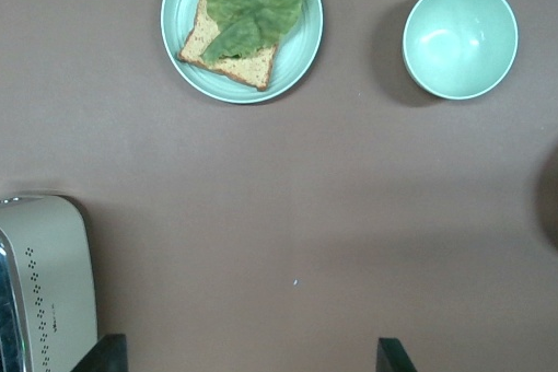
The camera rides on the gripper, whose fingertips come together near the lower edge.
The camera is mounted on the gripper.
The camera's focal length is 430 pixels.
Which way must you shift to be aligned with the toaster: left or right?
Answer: left
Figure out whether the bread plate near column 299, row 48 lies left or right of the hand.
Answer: right
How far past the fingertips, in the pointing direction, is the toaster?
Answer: 233 mm
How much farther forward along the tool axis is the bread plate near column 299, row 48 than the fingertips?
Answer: 389 mm
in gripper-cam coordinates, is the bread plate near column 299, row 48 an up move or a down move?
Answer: up
